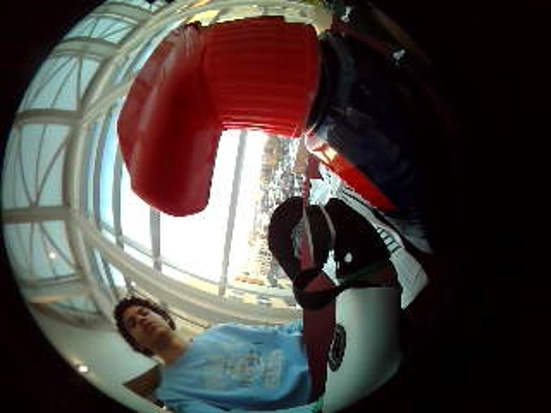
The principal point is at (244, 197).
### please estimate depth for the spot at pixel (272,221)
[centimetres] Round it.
86 centimetres

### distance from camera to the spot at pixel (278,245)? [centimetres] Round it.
78 centimetres

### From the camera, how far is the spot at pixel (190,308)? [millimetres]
1086 millimetres

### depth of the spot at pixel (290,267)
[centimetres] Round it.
68 centimetres

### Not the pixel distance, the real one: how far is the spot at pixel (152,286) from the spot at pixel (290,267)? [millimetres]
1650 millimetres

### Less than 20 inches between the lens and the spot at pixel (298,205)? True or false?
false

